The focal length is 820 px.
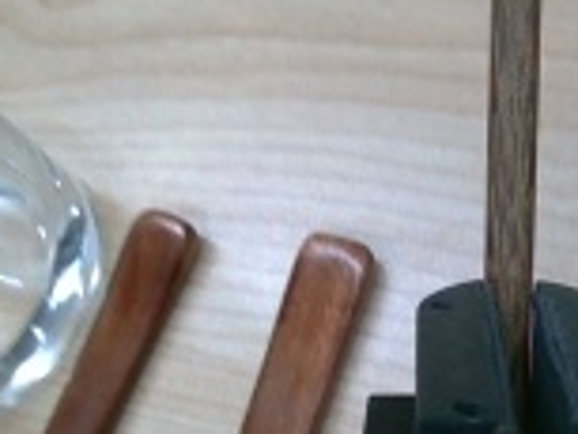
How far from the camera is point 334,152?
0.18 metres

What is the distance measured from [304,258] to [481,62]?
5.8 centimetres

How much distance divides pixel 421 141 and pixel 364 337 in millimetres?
44

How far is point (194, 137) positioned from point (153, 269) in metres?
0.04

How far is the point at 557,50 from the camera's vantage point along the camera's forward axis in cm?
17.1

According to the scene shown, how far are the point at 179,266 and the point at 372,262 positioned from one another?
0.137 feet

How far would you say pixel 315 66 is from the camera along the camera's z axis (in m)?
0.19

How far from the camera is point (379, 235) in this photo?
0.556ft

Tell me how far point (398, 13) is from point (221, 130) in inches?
1.90

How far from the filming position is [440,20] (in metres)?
0.18

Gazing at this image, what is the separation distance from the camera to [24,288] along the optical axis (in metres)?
0.19

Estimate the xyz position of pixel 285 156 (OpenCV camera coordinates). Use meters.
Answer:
(0.000, -0.013, 0.186)

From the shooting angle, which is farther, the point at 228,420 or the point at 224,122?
the point at 224,122

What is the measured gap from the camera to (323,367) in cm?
15.7

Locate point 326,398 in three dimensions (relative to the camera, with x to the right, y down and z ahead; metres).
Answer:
(0.008, 0.035, 0.157)

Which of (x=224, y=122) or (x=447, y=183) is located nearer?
(x=447, y=183)

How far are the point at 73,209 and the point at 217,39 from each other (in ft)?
0.17

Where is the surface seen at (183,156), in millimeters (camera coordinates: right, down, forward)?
(-23, -13, 196)

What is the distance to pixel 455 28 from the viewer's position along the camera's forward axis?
0.18 metres

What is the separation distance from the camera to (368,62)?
187 millimetres
